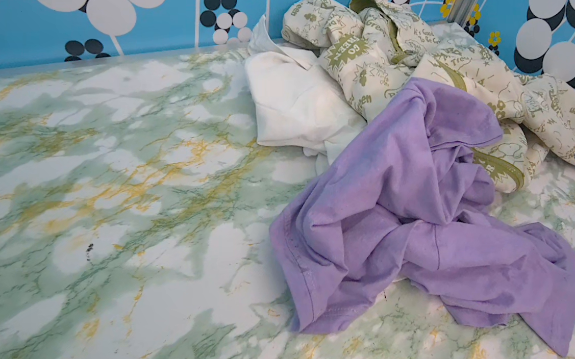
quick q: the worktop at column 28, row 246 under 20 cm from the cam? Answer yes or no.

No.

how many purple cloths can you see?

there is one purple cloth.

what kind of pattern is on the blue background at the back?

it has black and white rounded petal shapes that look like stylized flowers, with a few small yellow ones.

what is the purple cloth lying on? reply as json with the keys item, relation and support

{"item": "purple cloth", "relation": "on", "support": "green and white marbled surface"}

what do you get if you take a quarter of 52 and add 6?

19

